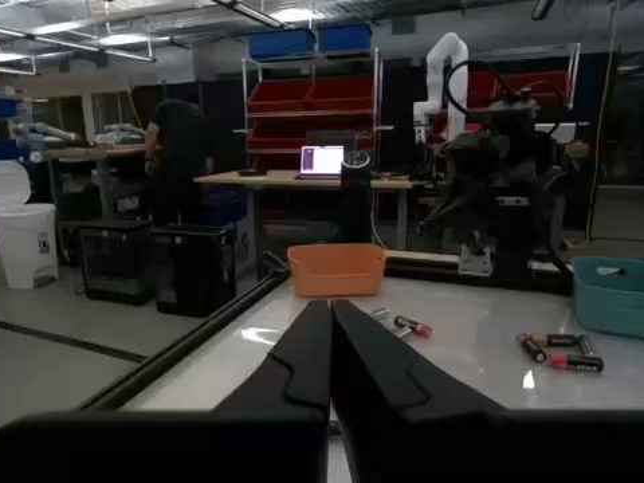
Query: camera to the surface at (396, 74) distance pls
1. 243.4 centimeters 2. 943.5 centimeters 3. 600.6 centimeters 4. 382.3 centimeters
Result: 4. 382.3 centimeters
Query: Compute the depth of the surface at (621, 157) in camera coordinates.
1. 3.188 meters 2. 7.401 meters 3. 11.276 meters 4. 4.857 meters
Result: 4. 4.857 meters
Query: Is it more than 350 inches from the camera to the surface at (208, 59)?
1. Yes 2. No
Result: 2. No
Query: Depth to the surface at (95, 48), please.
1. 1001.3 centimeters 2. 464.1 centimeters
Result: 2. 464.1 centimeters
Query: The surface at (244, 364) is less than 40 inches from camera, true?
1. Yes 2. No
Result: 1. Yes
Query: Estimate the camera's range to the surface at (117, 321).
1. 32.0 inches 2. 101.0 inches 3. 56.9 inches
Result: 2. 101.0 inches
